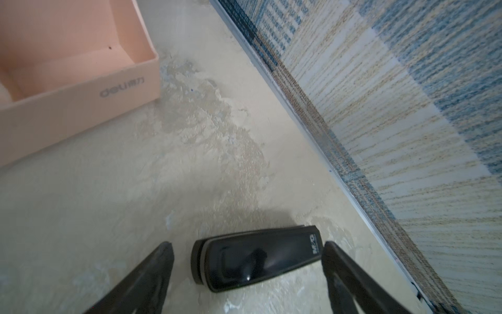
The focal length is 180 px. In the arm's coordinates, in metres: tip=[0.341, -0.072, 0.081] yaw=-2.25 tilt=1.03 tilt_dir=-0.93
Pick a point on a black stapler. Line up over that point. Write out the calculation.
Black stapler: at (255, 261)
Where the gripper would land: (235, 257)
Offset right in the picture ~ 0.015 m
Offset up in the picture ~ -0.002 m
Picture right, in the arm's axes = (cos(yaw), sin(yaw)) = (cos(-2.25), sin(-2.25)) = (-0.628, -0.778)
Picture up, in the arm's axes = (-sin(yaw), cos(yaw)) = (0.778, -0.628)
Move = offset right * picture right + offset up * picture up = 0.015 * (-0.628, -0.778) + (-0.002) * (0.778, -0.628) = (-0.011, -0.010) m
Target = tip + move = (0.341, -0.072) + (-0.011, -0.010) = (0.330, -0.082) m
Distance to move = sqrt((-0.011)**2 + (-0.010)**2) = 0.015 m
Lined up already (within 0.02 m)? 0.015 < 0.02, so yes
